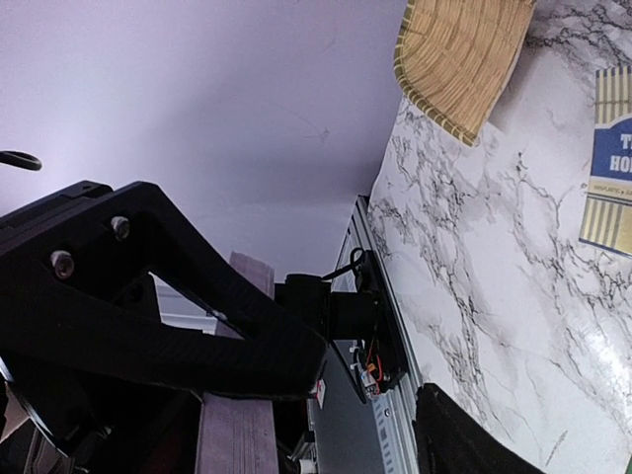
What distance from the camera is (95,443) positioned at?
103 millimetres

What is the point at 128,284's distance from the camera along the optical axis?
89 mm

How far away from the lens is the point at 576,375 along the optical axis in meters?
0.14

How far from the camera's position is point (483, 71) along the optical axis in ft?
0.70

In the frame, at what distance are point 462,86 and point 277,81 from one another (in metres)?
0.28

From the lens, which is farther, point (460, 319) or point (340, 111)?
point (340, 111)

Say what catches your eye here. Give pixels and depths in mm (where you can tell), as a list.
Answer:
- woven straw tray [464, 59]: 254 mm
- small booklet [607, 168]

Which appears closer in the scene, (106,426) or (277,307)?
(277,307)

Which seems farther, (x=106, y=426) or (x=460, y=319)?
(x=460, y=319)

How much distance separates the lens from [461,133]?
0.23 m

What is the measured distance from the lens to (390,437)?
0.34 m

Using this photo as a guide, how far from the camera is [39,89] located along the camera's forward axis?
0.39 m

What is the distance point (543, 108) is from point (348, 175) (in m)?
0.39

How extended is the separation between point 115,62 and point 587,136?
0.54m

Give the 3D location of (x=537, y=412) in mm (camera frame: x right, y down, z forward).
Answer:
(142, 110, 157)

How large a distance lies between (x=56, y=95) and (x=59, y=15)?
13.1 cm

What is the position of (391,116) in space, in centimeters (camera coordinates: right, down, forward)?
(12.7, -18.0, 48.6)

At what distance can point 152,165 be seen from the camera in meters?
0.51
